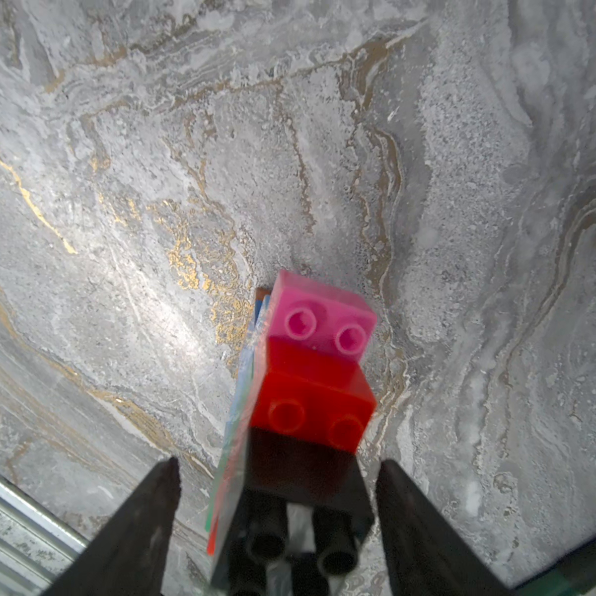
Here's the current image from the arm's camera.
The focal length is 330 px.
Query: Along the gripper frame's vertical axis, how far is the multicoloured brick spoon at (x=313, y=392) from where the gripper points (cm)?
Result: up: 1.8 centimetres
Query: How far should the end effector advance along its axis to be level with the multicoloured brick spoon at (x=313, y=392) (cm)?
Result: 1.5 centimetres
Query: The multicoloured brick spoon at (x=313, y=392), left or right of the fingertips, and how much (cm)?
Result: right: 1.0 centimetres
